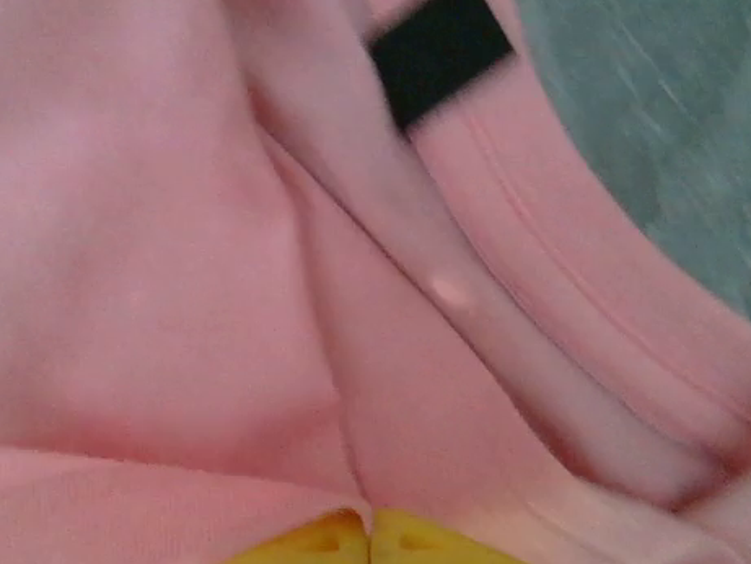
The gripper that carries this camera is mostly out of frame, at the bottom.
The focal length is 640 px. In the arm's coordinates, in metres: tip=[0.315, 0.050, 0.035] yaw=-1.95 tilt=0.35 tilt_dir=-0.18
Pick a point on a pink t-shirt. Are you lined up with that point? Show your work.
Pink t-shirt: at (88, 243)
Going straight down, the gripper lands at: (380, 499)
Error right in the image ≈ -0.049 m
Error up in the image ≈ 0.044 m
Image right, in the arm's axes = (cos(yaw), sin(yaw)) = (cos(-1.95), sin(-1.95)) = (-0.370, -0.929)
Image up, in the arm's axes = (-sin(yaw), cos(yaw)) = (0.929, -0.370)
Move = error right · image right + error up · image up = -0.049 · (-0.370, -0.929) + 0.044 · (0.929, -0.370) = (0.059, 0.029) m
Target = tip + move = (0.315, 0.050) + (0.059, 0.029) = (0.374, 0.079) m
Length of the move = √(0.059² + 0.029²) = 0.066 m
Lined up (within 0.02 m)? 0.066 ≥ 0.02, so no
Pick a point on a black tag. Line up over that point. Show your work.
Black tag: at (440, 46)
Going straight down, the gripper lands at: (380, 499)
Error right in the image ≈ 0.010 m
Error up in the image ≈ 0.075 m
Image right, in the arm's axes = (cos(yaw), sin(yaw)) = (cos(-1.95), sin(-1.95)) = (-0.370, -0.929)
Image up, in the arm's axes = (-sin(yaw), cos(yaw)) = (0.929, -0.370)
Move = error right · image right + error up · image up = 0.010 · (-0.370, -0.929) + 0.075 · (0.929, -0.370) = (0.066, -0.037) m
Target = tip + move = (0.315, 0.050) + (0.066, -0.037) = (0.381, 0.013) m
Length of the move = √(0.066² + (-0.037)²) = 0.076 m
Already lined up (within 0.02 m)? 0.076 ≥ 0.02, so no
